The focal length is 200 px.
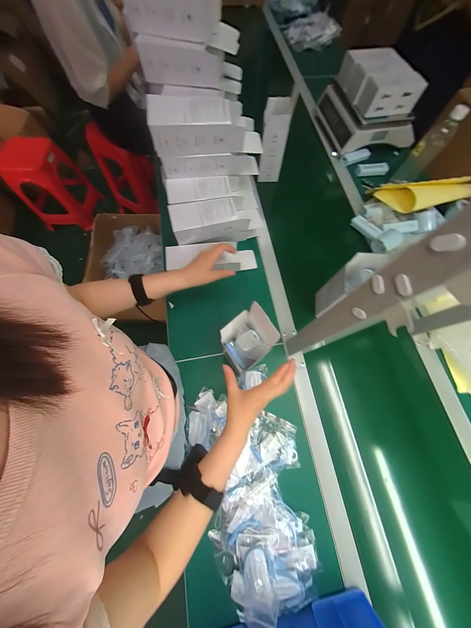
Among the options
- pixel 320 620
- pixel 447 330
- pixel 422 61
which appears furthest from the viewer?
pixel 422 61

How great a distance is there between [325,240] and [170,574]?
92.0cm

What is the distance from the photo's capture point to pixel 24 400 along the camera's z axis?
0.123m

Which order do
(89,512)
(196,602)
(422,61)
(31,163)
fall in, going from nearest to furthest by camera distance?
(89,512) < (196,602) < (422,61) < (31,163)

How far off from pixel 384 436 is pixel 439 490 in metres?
0.180

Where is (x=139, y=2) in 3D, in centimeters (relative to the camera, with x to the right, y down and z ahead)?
(-19.5, -62.8, 41.1)

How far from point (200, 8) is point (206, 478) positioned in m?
0.880

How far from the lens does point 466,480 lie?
59.2cm

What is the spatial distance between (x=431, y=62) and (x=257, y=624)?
1.691m

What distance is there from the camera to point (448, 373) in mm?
524

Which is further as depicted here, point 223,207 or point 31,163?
point 31,163

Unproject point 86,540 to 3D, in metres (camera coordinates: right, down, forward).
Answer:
(-0.104, 0.157, 0.141)

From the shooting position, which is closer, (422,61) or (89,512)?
(89,512)

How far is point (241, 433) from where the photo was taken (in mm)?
326

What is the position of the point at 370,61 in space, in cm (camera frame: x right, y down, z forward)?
(44.3, -82.5, 66.7)

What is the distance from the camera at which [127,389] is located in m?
0.218

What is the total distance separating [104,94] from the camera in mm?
773

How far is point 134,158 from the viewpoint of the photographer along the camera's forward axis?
105.9 centimetres

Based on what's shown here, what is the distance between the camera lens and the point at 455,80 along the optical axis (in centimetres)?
78.3

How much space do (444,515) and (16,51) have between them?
3.418 meters

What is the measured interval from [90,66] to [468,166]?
1454 millimetres

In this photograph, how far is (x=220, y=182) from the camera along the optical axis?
528mm
